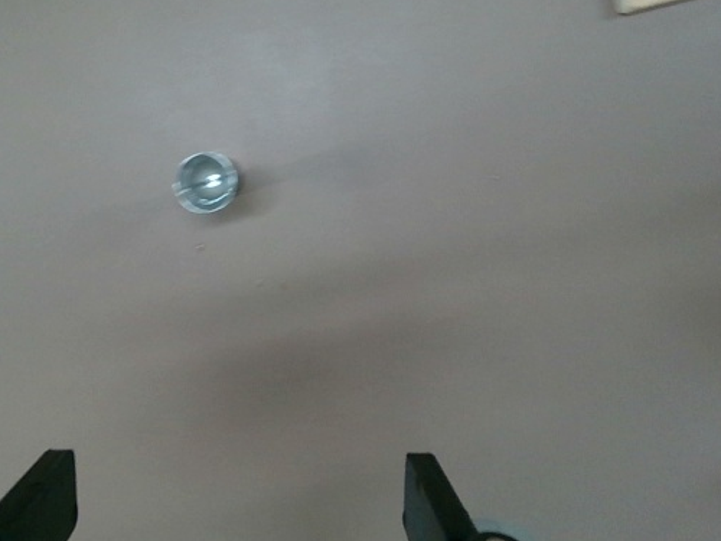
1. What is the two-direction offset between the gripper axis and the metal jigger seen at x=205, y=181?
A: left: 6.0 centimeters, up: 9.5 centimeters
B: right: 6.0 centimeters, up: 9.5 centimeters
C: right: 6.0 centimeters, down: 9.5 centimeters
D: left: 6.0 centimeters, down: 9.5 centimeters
A: left: 6.0 centimeters, up: 9.5 centimeters
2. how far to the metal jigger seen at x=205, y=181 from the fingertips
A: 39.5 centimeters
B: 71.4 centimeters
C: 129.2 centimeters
A: 39.5 centimeters
